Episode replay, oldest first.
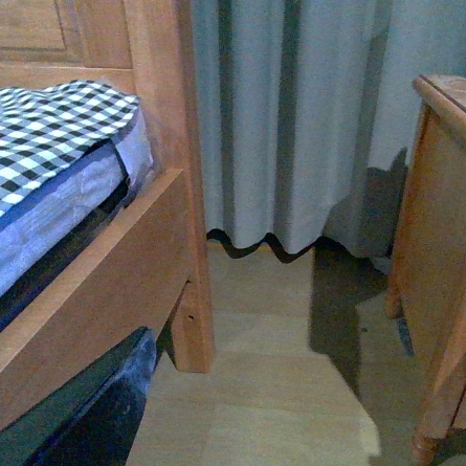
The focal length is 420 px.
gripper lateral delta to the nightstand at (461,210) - 193 millimetres right
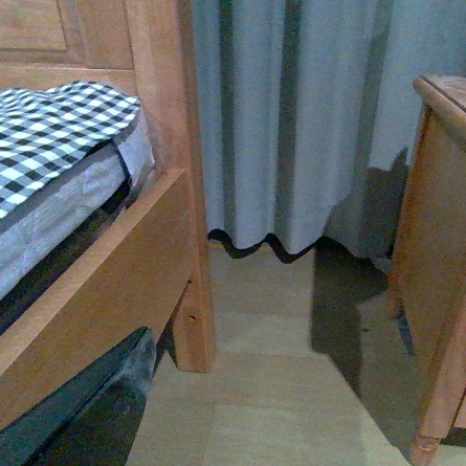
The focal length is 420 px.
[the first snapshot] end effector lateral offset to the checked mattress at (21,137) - 217 millimetres left
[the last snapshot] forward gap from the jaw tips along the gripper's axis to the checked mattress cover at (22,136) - 267 millimetres
